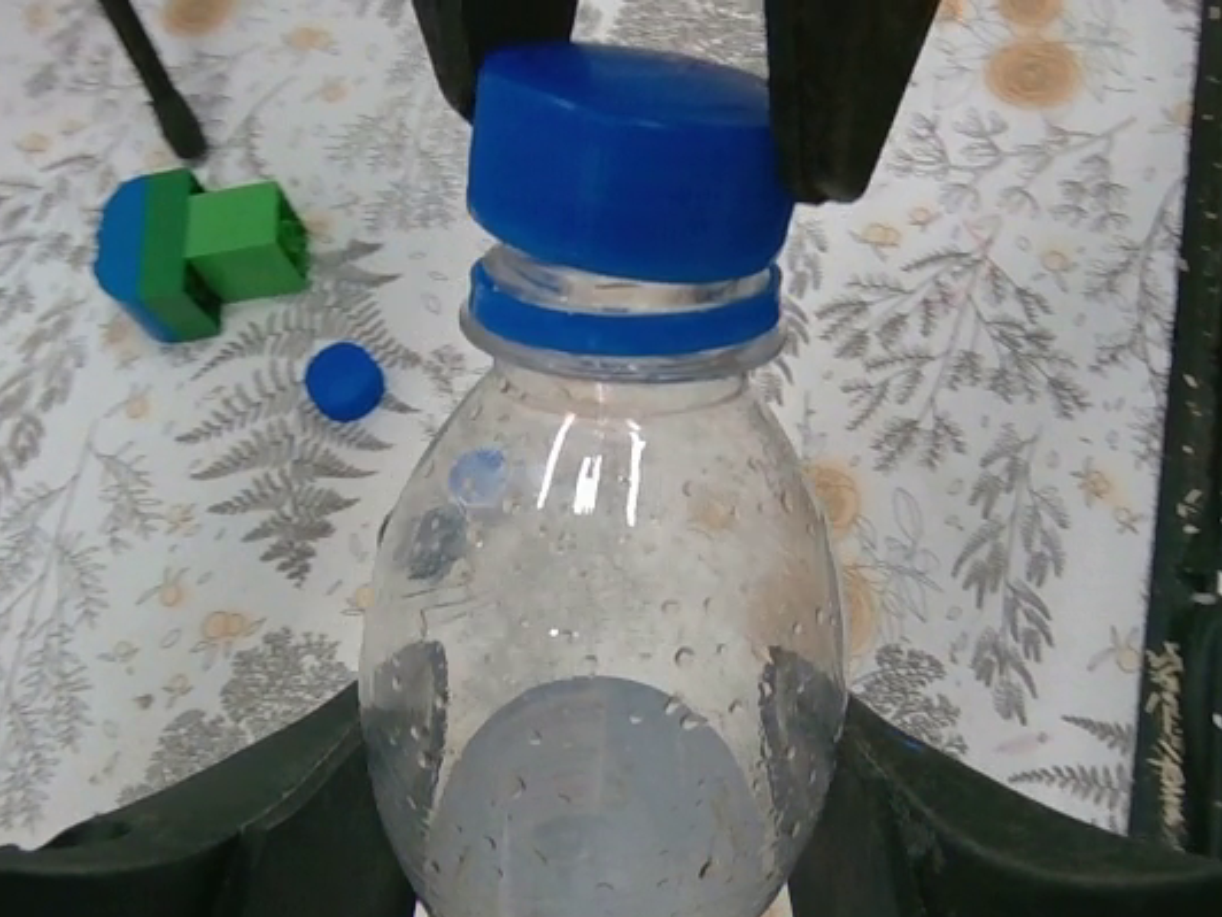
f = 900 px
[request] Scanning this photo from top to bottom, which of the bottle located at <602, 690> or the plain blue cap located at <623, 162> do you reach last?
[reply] the bottle
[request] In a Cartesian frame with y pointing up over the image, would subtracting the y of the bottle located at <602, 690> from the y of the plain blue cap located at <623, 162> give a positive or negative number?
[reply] positive
